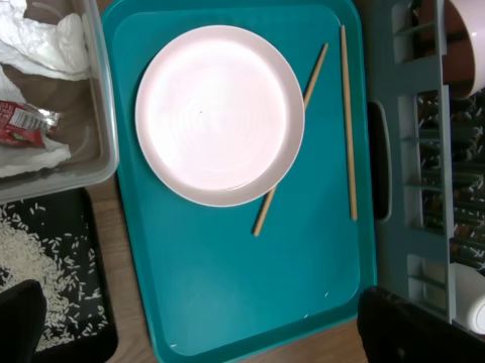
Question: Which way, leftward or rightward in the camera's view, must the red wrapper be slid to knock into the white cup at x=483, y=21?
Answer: rightward

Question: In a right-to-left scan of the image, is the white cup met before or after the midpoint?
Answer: before

